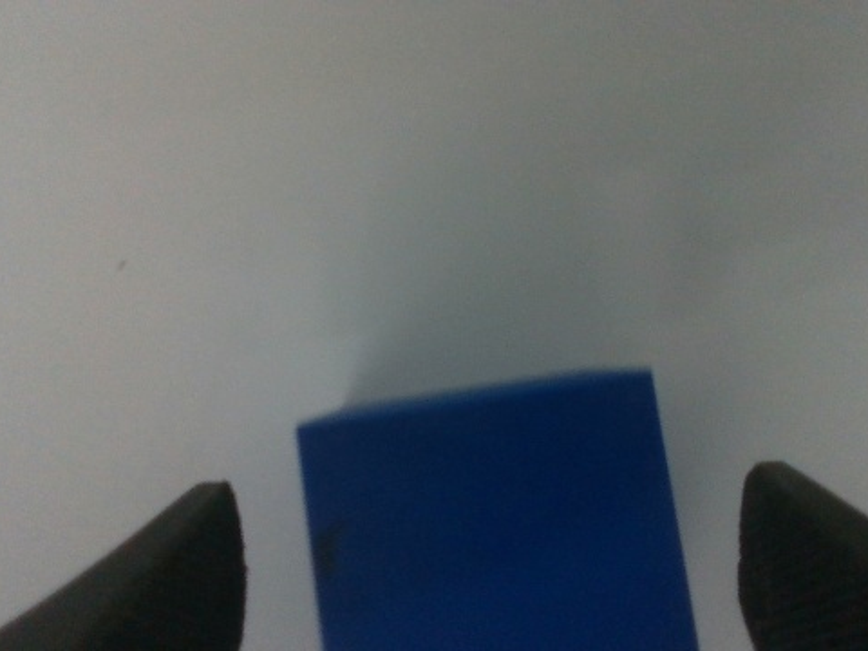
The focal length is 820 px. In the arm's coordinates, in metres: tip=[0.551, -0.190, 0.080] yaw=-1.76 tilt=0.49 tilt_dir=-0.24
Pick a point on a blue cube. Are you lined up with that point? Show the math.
Blue cube: pixel (500, 510)
Spot straight below the gripper: (505, 523)
Error right in the image ~ -0.001 m
Error up in the image ~ 0.002 m
Image right, in the arm's axes = (cos(yaw), sin(yaw)) = (cos(-1.76), sin(-1.76)) = (-0.188, -0.982)
Image up, in the arm's axes = (-sin(yaw), cos(yaw)) = (0.982, -0.188)
Move = error right * image right + error up * image up = -0.001 * (-0.188, -0.982) + 0.002 * (0.982, -0.188) = (0.002, 0.001) m
Goal = tip + move = (0.551, -0.190) + (0.002, 0.001) = (0.553, -0.189) m
Distance to move = sqrt(0.002**2 + 0.001**2) = 0.002 m
Lined up (within 0.02 m)? 0.002 < 0.02, so yes
